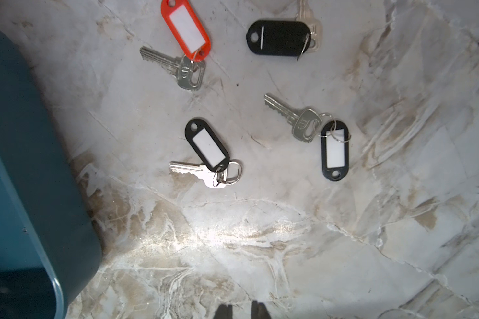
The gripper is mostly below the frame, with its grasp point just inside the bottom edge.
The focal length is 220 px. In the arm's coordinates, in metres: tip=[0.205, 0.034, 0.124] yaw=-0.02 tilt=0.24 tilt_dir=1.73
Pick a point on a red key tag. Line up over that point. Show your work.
Red key tag: at (181, 18)
Spot straight below the gripper: (249, 218)
Error right in the image ≈ -0.054 m
Error up in the image ≈ 0.153 m
Image right, in the arm's axes = (cos(yaw), sin(yaw)) = (cos(-0.02), sin(-0.02)) = (1.000, -0.020)
Image up, in the arm's axes = (-sin(yaw), cos(yaw)) = (0.020, 1.000)
Move = error right × image right + error up × image up = -0.054 × (1.000, -0.020) + 0.153 × (0.020, 1.000) = (-0.051, 0.154) m
New position = tip + move = (0.205, 0.034) + (-0.051, 0.154) = (0.154, 0.188) m
Distance to move = √((-0.051)² + 0.154²) = 0.162 m
Lined up before the move (within 0.02 m)? 0.162 ≥ 0.02, so no
